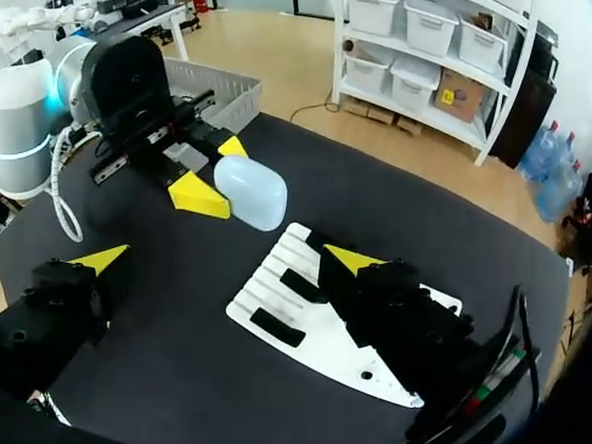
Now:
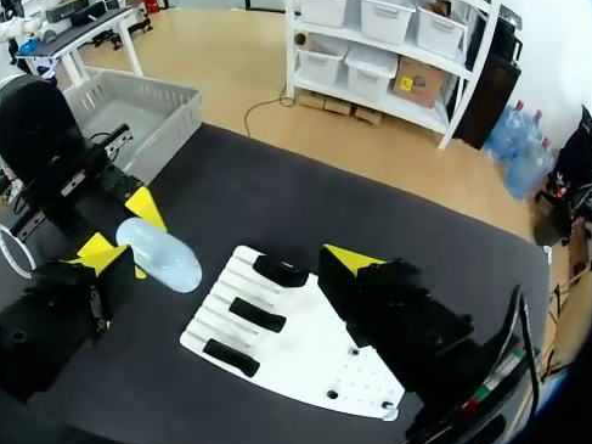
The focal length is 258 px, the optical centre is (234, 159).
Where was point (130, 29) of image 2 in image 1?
[181, 26]
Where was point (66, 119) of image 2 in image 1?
[160, 75]
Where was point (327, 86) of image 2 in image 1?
[372, 94]
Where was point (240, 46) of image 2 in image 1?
[287, 50]
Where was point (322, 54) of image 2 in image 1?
[369, 62]
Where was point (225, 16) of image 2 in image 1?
[273, 20]
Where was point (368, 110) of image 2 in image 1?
[410, 120]
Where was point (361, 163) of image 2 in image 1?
hidden
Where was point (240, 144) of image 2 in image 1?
[295, 133]
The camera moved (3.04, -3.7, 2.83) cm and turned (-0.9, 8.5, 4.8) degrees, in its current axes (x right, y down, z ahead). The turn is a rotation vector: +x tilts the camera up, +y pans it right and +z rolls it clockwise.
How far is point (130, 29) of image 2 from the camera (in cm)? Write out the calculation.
Same point in image 1: (181, 26)
Lens distortion: too large to triangulate
Depth by eye: about 305.5 cm
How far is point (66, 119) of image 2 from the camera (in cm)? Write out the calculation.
Same point in image 1: (160, 75)
Lens distortion: too large to triangulate
Depth by eye: about 16.5 cm
